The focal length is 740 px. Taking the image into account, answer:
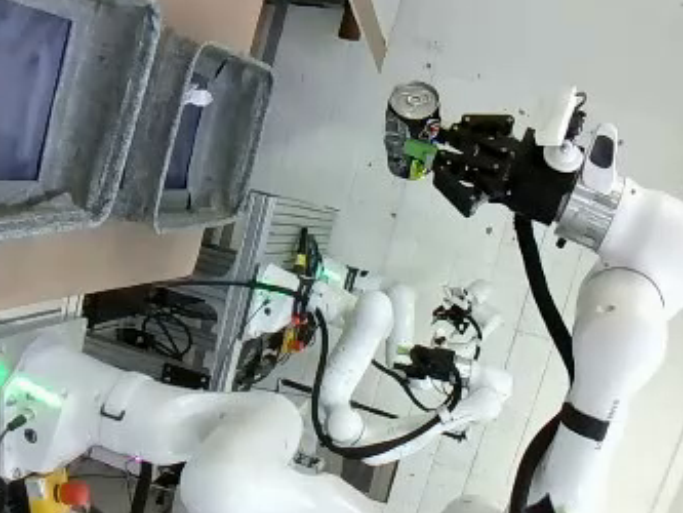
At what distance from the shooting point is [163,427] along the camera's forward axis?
92.3 cm

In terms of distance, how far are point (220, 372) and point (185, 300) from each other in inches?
22.35

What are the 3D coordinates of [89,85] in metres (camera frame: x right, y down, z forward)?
(-0.240, -0.170, 0.683)

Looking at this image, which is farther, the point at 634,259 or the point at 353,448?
the point at 353,448

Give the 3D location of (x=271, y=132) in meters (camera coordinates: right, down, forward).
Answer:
(-0.359, -0.658, 3.895)

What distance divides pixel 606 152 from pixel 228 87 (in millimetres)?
543

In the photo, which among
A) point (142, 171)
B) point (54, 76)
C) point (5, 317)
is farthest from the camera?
point (5, 317)

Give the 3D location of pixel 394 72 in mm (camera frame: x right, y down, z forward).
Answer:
(277, -927, 3690)

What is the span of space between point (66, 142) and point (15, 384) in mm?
415

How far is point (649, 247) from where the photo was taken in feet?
2.316

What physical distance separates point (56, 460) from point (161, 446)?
0.181 meters

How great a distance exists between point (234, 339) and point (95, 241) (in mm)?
1245

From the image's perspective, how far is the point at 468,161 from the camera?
0.759 metres

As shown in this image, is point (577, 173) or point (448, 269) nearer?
point (577, 173)

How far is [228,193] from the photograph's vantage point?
3.451 feet

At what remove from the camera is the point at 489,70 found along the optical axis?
3573 millimetres

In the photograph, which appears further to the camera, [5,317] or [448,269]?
[448,269]

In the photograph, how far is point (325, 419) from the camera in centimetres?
194.3

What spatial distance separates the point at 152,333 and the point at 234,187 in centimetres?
163.2

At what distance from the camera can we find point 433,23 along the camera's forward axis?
3.613m

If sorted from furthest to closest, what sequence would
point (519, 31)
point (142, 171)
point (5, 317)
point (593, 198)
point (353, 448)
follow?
point (519, 31), point (353, 448), point (5, 317), point (142, 171), point (593, 198)

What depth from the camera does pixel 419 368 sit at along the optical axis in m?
2.070

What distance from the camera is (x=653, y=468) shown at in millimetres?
3513
